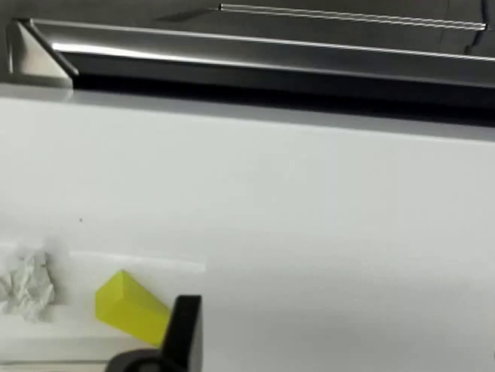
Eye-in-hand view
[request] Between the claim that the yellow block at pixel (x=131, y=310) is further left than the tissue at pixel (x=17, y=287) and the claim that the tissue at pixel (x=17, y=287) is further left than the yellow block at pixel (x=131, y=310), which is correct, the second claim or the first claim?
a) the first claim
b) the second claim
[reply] b) the second claim
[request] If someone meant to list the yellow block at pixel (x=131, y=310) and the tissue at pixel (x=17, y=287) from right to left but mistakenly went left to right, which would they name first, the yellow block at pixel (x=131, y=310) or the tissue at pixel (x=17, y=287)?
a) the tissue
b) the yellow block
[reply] a) the tissue
